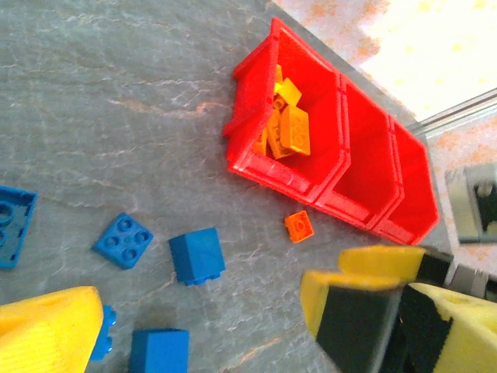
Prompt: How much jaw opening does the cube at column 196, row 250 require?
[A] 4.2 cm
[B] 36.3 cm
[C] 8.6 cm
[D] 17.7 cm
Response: A

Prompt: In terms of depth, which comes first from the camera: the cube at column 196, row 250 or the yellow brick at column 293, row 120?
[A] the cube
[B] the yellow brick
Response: A

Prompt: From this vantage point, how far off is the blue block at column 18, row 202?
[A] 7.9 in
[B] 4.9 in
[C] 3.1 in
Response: A

